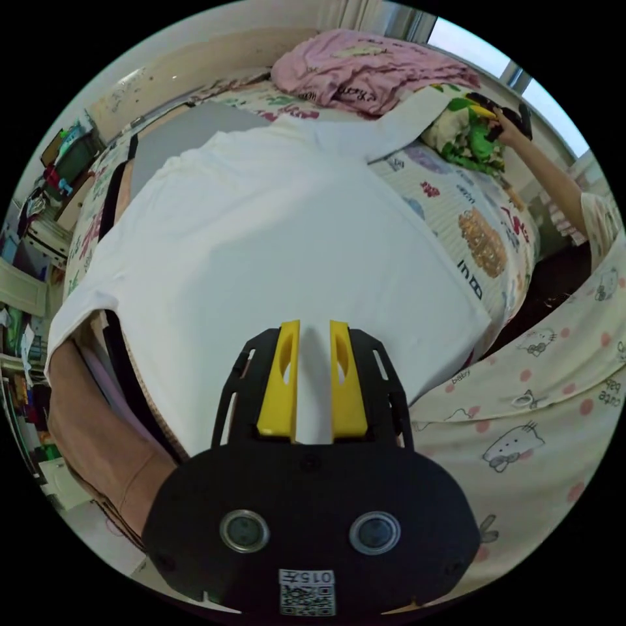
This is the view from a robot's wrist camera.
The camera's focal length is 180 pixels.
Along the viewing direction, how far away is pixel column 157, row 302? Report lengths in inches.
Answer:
10.9
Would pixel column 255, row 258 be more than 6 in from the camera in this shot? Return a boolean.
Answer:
true
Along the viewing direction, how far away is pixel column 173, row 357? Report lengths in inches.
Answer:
10.4
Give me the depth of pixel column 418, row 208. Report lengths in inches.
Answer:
15.1
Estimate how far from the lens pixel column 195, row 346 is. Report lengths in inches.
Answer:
10.7
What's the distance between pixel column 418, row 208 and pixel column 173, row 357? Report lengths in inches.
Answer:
25.4
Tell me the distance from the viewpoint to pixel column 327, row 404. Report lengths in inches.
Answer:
10.8
